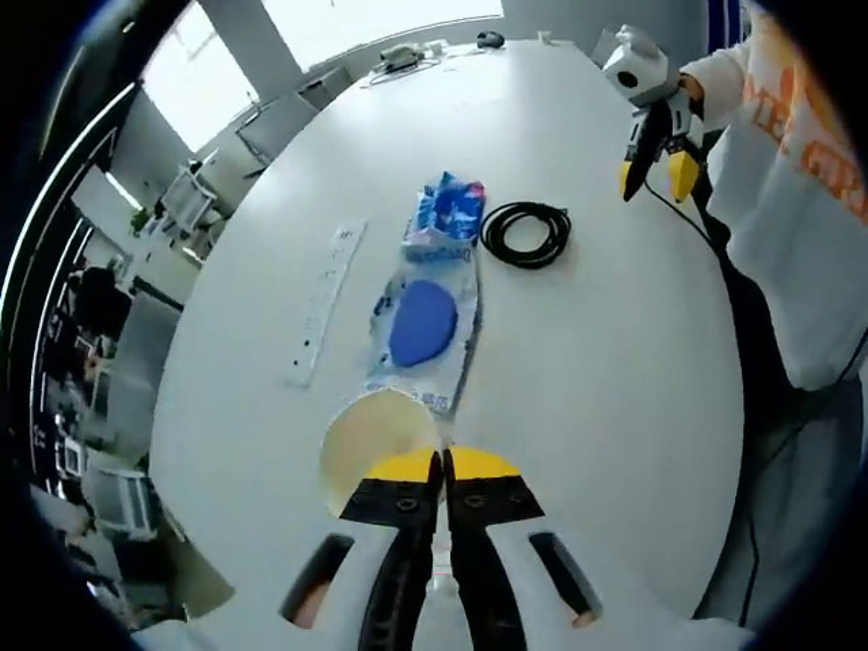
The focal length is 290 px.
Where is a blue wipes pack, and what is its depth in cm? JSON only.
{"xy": [449, 210], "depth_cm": 39.4}
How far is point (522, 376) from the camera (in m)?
0.285
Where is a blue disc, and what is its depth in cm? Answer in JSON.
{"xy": [423, 320], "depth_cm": 33.0}
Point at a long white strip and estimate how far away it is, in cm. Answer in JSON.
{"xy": [324, 304], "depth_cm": 40.0}
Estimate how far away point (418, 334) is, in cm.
32.3
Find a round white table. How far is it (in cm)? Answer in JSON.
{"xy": [597, 393], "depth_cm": 25.5}
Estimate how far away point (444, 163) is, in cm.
47.6
